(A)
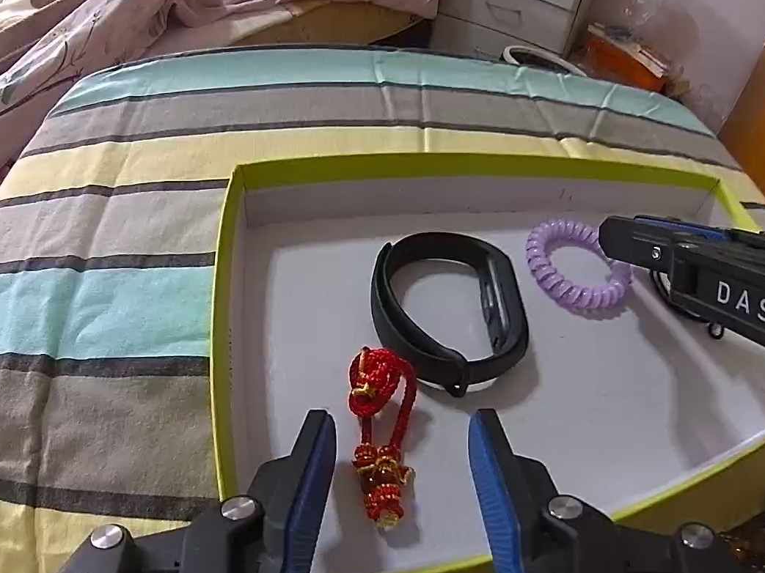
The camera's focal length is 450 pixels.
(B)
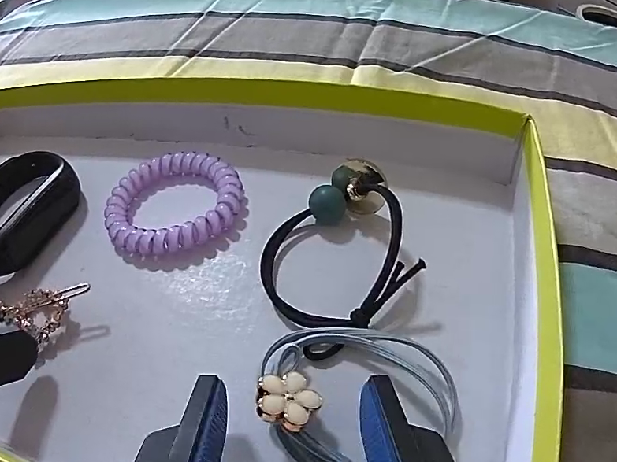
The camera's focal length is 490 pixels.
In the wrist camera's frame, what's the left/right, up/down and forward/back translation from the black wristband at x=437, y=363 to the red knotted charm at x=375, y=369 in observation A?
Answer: Left by 1.9cm, down by 0.0cm and back by 1.2cm.
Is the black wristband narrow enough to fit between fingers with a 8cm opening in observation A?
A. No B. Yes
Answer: B. Yes
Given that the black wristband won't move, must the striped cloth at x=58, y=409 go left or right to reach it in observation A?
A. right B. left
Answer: A. right
